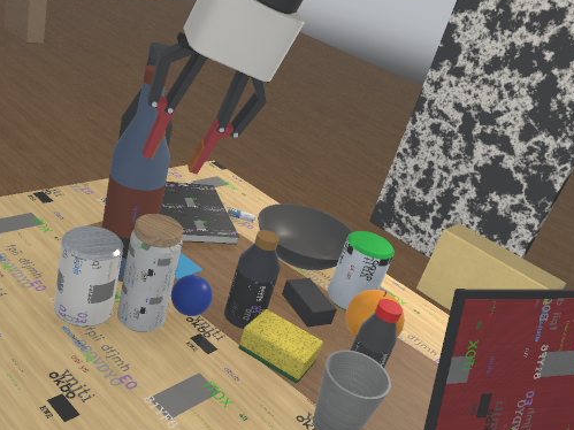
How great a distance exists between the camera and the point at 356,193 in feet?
9.762

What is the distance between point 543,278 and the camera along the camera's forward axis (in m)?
2.073

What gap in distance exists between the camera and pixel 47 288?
798 millimetres

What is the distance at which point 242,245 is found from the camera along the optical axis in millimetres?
1037

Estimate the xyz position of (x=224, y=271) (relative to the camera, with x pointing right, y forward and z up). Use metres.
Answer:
(-0.098, 0.951, -0.090)

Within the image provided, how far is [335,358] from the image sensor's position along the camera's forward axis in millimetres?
713

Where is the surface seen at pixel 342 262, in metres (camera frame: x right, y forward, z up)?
(0.083, 0.934, -0.073)

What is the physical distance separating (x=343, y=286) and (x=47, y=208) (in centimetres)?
49.0

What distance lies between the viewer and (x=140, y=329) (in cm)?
76.5

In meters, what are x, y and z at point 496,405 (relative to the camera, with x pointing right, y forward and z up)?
(0.241, 0.714, -0.220)

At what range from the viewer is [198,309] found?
80.6 cm

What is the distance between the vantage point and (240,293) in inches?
32.22

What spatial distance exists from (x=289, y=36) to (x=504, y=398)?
48.8cm

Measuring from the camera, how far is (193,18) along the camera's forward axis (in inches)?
19.41
